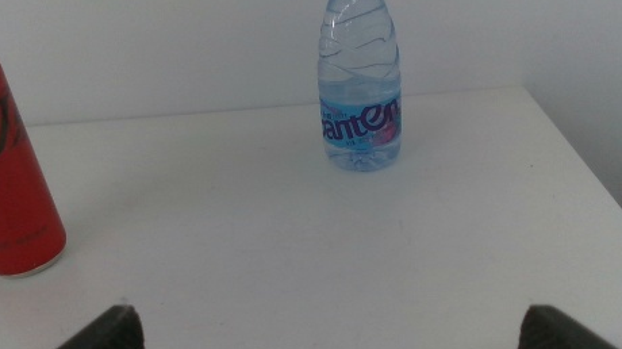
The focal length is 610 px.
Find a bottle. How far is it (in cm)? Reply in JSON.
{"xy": [359, 52], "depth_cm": 44.6}
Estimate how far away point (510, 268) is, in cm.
37.9
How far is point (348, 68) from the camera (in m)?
0.453
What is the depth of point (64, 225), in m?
0.470
